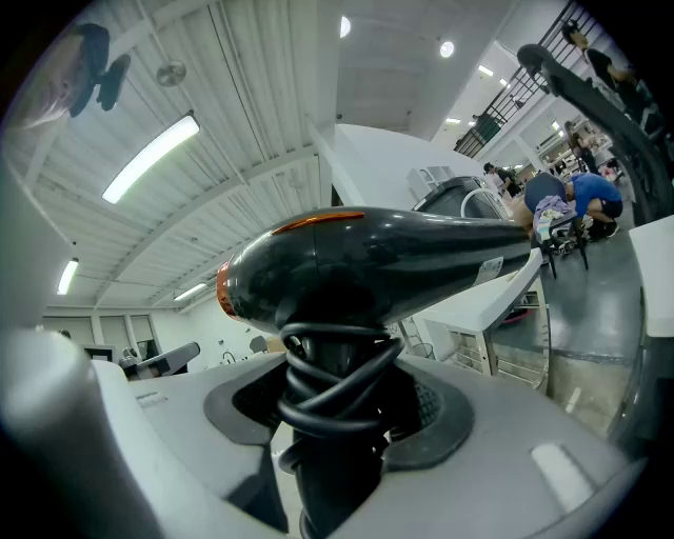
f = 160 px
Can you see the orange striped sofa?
No.
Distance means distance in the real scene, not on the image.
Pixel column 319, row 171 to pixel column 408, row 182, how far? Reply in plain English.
About 146.8 cm, straight-line.
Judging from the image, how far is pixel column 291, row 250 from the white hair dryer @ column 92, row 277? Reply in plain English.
I'd need a view that shows the white hair dryer, and this one doesn't.
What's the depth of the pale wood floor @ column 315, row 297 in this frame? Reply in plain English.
There isn't a pale wood floor in this view.
